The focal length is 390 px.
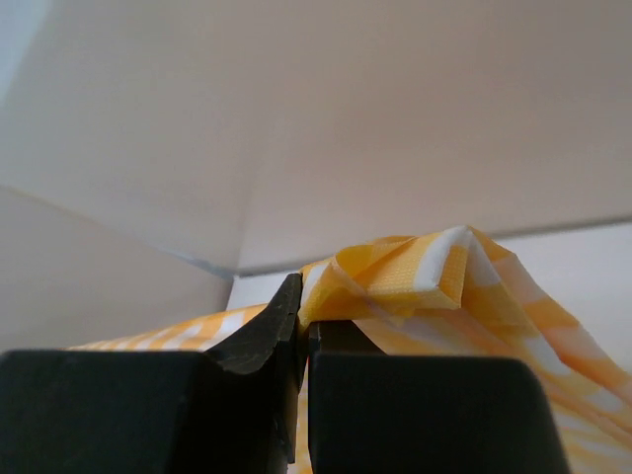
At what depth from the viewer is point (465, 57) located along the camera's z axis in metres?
0.298

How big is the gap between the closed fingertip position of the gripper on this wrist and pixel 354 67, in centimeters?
23.8

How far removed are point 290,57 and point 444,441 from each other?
13.35 inches

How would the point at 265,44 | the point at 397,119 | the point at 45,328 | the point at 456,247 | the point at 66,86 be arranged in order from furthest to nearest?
the point at 45,328, the point at 66,86, the point at 397,119, the point at 265,44, the point at 456,247

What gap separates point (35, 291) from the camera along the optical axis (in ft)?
2.253

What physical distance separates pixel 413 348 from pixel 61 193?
72.3cm

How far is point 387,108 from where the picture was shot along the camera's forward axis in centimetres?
36.1

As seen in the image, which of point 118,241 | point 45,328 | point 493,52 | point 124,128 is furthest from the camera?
point 118,241

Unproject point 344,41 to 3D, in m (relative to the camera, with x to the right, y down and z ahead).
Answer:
(0.015, -0.151, 0.302)

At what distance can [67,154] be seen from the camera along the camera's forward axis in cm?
53.8

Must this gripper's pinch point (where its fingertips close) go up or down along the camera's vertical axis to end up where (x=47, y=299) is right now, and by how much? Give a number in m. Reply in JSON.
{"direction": "down", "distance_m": 0.101}

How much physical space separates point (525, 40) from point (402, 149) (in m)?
0.158

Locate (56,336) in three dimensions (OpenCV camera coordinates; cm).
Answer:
(-49.0, 18.7, 70.1)

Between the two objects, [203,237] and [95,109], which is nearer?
[95,109]

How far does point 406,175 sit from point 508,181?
113 mm

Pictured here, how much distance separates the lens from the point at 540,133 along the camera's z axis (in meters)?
0.359

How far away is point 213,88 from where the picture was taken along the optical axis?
37.3 centimetres

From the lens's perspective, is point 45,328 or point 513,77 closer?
point 513,77

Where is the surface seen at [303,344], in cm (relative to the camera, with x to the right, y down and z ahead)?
(-0.5, 2.4, 8.4)

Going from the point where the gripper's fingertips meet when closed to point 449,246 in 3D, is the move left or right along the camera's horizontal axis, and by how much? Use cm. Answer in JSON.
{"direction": "right", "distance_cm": 4.2}

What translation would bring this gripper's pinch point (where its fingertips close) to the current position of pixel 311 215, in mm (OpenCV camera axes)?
(-15, -47, 447)

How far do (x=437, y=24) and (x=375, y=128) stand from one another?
12.6cm

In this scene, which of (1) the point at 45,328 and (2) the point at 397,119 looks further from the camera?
(1) the point at 45,328

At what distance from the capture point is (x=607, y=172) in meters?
0.394

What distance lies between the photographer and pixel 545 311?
0.496ft

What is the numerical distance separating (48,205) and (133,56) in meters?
0.520

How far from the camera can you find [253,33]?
307mm
